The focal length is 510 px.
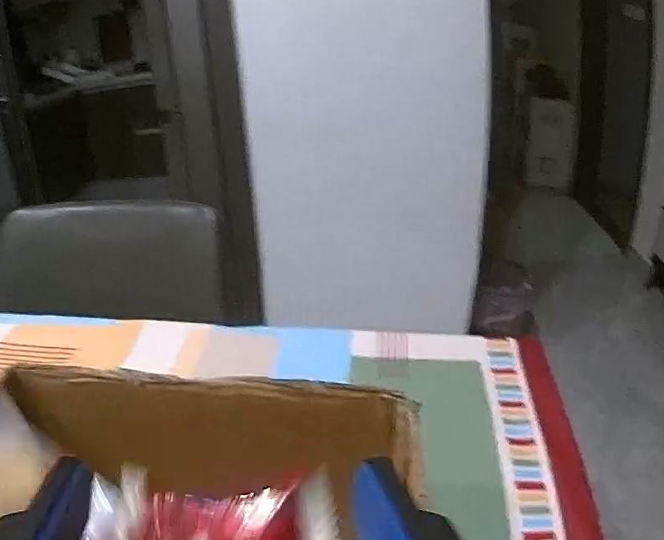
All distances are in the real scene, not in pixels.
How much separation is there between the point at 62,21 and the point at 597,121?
3757mm

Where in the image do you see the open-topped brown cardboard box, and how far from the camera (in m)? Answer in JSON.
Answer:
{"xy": [216, 419], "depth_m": 0.264}

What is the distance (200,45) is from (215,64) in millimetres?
125

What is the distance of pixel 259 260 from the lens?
1.427 meters

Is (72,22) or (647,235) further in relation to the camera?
(72,22)

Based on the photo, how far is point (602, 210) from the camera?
9.222 ft

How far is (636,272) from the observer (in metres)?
2.265

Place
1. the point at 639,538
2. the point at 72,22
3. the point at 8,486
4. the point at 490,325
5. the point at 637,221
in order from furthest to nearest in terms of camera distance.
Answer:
the point at 72,22 > the point at 637,221 > the point at 490,325 > the point at 639,538 > the point at 8,486

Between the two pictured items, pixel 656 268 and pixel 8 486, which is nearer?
pixel 8 486

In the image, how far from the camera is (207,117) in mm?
1342

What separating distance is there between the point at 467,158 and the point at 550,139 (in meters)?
2.264

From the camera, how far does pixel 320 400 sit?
0.253 metres

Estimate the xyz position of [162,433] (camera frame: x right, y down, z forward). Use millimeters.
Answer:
(-96, 94, 272)

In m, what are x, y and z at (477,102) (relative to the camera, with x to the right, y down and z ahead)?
(0.367, -0.407, 1.178)

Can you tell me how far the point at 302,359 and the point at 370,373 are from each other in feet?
0.237

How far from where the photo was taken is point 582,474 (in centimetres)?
37.3

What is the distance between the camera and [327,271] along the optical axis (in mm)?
1428

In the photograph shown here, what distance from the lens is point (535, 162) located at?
320.7 cm
